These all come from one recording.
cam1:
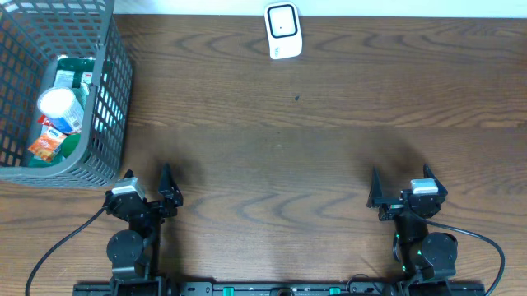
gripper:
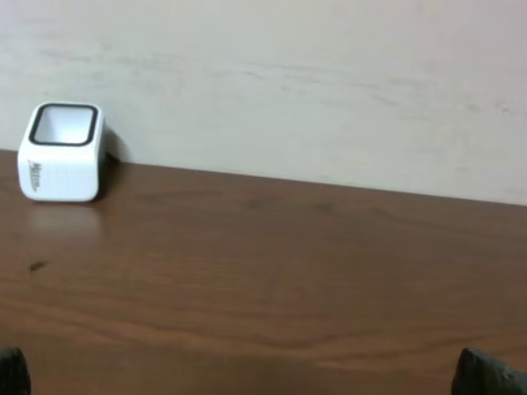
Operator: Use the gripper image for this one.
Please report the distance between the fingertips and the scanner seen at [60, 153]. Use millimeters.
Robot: Roughly 441 mm.
